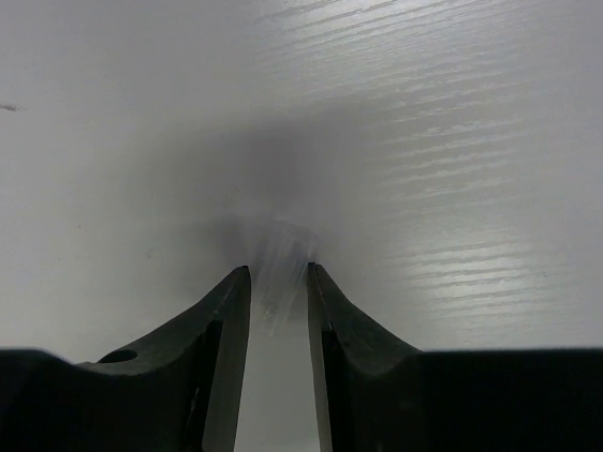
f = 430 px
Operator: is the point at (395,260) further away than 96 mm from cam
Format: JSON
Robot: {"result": true}
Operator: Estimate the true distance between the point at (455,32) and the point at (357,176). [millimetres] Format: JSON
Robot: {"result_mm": 52}
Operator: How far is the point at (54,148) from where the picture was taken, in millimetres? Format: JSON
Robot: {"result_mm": 145}
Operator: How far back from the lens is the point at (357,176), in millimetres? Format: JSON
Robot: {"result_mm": 141}
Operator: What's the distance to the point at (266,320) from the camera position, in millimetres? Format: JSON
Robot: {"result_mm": 160}
